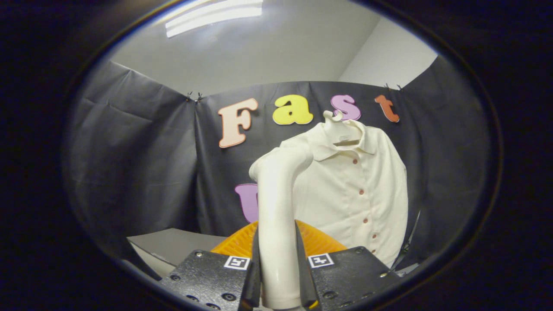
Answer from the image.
Operator: i need the depth for the cream garment steamer at pixel (278,207)
Options: 0.116 m | 0.770 m | 0.217 m | 0.409 m
Robot: 0.116 m
Operator: How far would I have to move to get from the cream button-front shirt at pixel (358,190) to the cream garment steamer at pixel (278,207) in a straight line?
Options: 0.304 m | 0.139 m
Robot: 0.304 m
Operator: I need to know if the cream button-front shirt at pixel (358,190) is closer than 0.6 m to the camera.
Options: No | Yes
Robot: Yes
Operator: Which one's further back, the spot at (335,166) or the spot at (174,83)?
Options: the spot at (174,83) | the spot at (335,166)
Robot: the spot at (174,83)
Operator: Give me the range from the camera to the spot at (382,175).
Options: 0.048 m | 0.179 m | 0.344 m | 0.093 m
Robot: 0.344 m
Operator: Which would the camera see as farther away: the spot at (227,77) or the spot at (249,96)?
Options: the spot at (227,77) | the spot at (249,96)
Robot: the spot at (227,77)
Operator: What depth would a depth sensor at the camera report for the spot at (326,135)?
Options: 0.379 m | 1.231 m | 0.831 m | 0.561 m
Robot: 0.379 m
